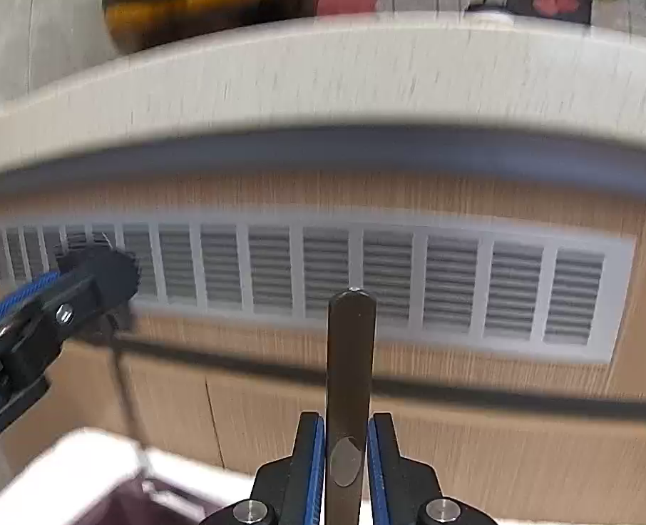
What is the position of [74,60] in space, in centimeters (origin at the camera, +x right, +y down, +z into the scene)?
(-47.6, -40.0, 68.3)

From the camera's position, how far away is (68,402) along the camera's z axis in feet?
1.364

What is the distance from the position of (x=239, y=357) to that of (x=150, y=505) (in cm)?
14.1

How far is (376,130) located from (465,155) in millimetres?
51

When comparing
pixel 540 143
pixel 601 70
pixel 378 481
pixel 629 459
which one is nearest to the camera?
pixel 378 481

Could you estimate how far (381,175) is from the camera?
0.244m

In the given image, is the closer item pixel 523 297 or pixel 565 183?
pixel 565 183

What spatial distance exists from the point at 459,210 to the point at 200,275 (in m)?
0.180

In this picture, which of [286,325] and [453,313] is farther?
[286,325]

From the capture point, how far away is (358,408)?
0.343 ft

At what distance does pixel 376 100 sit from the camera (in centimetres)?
21.0

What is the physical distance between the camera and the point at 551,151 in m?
0.209

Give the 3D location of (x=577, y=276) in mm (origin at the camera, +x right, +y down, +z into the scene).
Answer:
(145, 5, 221)

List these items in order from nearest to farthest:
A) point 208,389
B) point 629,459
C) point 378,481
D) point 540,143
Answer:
point 378,481, point 540,143, point 629,459, point 208,389

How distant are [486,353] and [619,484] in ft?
0.527

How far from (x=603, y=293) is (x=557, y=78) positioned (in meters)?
0.125

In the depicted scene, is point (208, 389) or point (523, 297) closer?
point (523, 297)

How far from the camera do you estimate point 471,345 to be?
0.831 feet

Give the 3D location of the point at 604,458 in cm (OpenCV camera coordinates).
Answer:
(19.9, 13.3, 24.0)

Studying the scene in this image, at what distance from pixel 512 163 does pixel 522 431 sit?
175 millimetres

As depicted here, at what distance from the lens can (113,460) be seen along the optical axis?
352mm

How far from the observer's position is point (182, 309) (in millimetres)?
317

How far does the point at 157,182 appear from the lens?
0.964ft
